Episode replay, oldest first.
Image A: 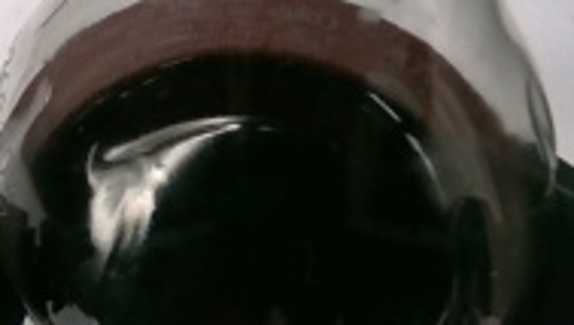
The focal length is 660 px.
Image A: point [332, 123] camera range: 68 mm.
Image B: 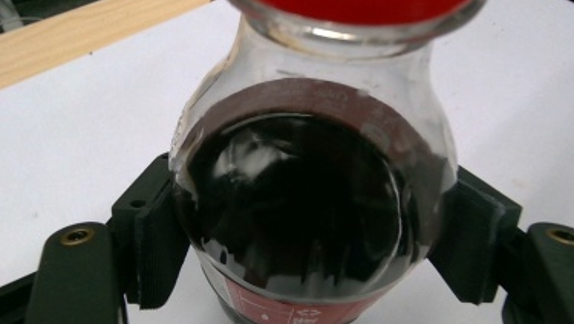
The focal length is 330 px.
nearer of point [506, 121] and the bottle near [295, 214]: The bottle near [295, 214].
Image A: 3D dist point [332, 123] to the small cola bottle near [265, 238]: 14 mm.
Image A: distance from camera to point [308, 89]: 67 mm.
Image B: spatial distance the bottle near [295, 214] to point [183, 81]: 192 mm.
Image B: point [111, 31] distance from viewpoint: 284 mm.
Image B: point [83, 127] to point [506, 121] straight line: 282 mm.
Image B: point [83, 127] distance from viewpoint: 201 mm.
